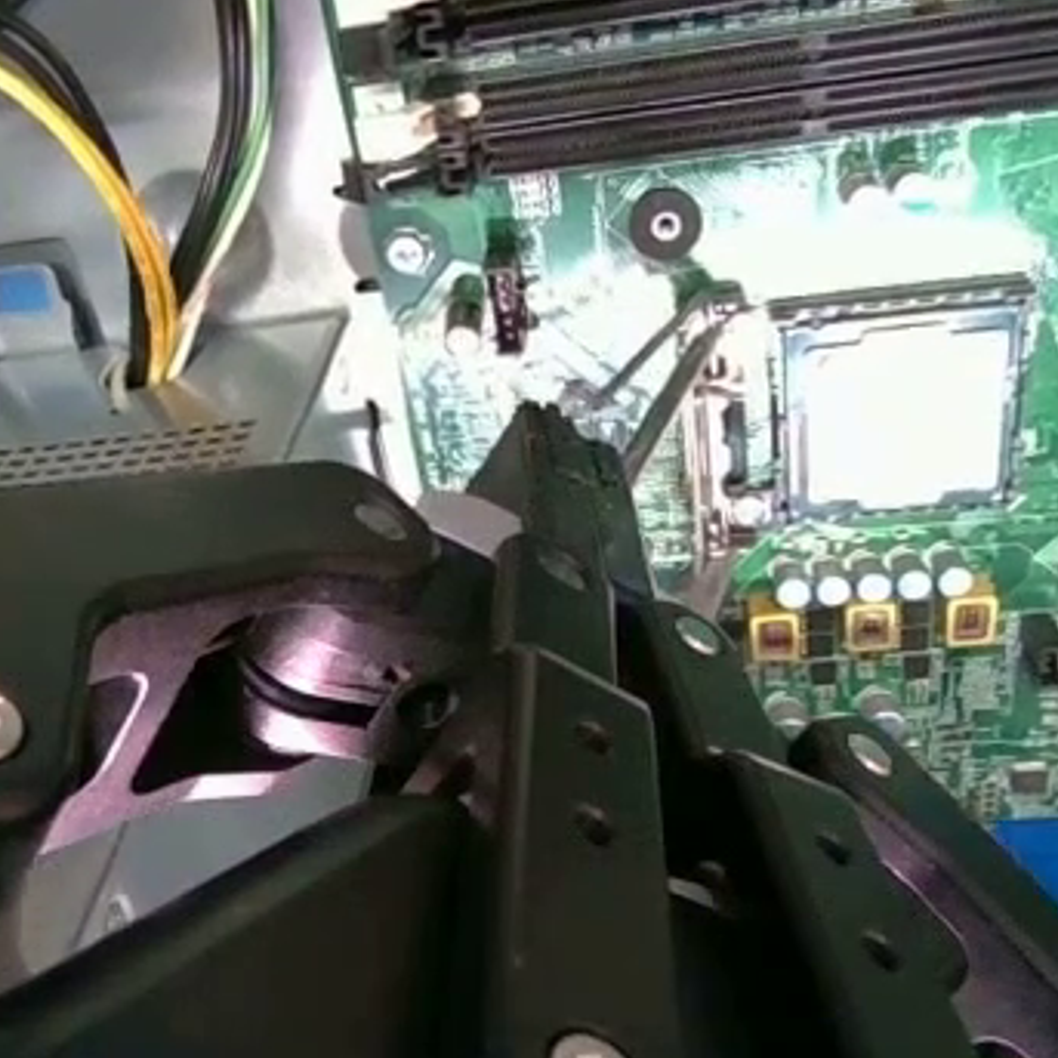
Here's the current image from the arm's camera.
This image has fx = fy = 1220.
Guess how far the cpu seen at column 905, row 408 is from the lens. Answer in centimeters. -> 21.1 centimeters
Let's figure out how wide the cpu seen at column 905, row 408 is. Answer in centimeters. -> 3.9 centimeters
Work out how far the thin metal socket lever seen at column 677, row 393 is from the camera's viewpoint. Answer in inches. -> 8.3 inches
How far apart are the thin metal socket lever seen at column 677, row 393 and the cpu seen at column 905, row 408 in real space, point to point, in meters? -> 0.040 meters
